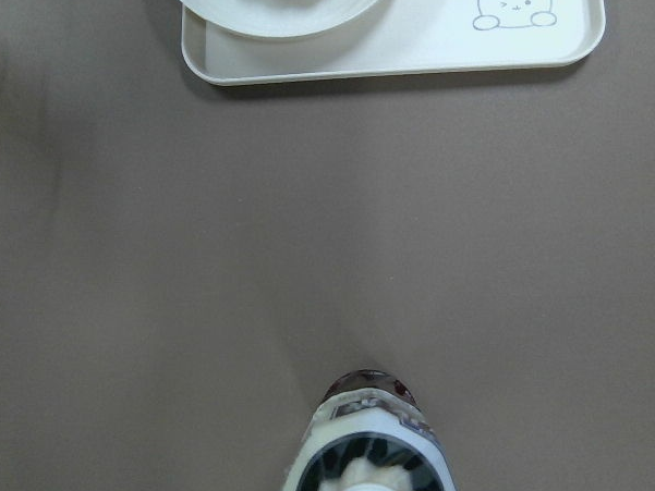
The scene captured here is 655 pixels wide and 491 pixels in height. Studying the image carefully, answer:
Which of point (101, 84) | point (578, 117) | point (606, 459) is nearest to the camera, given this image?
point (606, 459)

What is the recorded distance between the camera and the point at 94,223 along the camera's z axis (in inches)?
14.61

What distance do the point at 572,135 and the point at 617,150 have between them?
1.22 inches

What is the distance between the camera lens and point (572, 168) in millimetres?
346

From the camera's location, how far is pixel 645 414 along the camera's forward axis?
1.043 feet

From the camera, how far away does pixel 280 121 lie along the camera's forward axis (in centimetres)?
37.0

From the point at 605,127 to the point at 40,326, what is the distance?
42.3 cm

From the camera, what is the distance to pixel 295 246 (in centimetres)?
35.5

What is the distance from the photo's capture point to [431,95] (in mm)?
363

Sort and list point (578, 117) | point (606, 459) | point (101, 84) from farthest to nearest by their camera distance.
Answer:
point (101, 84) > point (578, 117) > point (606, 459)

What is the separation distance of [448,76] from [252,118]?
14.6 centimetres

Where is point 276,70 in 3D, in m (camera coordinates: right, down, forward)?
(-0.038, -0.130, 0.374)

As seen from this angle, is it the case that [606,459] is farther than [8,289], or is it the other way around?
[8,289]

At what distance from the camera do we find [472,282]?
0.340m

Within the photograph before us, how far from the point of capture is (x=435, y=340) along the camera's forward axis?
33.6 centimetres

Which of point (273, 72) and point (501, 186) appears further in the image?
point (273, 72)

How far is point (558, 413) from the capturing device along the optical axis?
323 mm

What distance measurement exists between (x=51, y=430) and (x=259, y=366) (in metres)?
0.154

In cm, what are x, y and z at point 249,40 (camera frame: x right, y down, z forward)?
(-5.9, -15.4, 37.9)

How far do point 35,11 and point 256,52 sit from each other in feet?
0.622

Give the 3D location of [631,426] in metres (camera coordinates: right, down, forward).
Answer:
(0.192, 0.114, 0.318)

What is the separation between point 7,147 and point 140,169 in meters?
0.110
